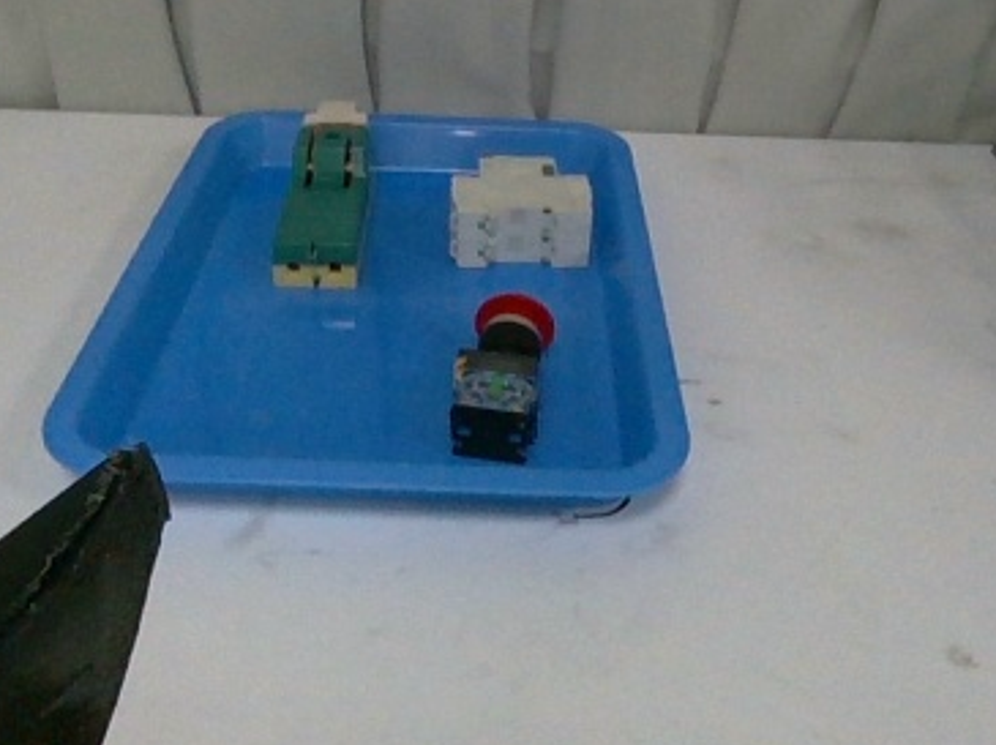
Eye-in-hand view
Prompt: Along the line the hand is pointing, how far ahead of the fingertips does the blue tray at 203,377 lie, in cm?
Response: 33.6 cm

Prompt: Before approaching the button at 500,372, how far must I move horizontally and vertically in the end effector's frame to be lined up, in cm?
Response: 0.3 cm to the left, 22.2 cm down

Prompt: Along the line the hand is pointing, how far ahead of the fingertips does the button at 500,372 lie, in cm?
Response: 30.4 cm

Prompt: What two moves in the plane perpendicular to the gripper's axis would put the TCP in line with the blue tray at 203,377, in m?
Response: 0.143 m to the left, 0.249 m down

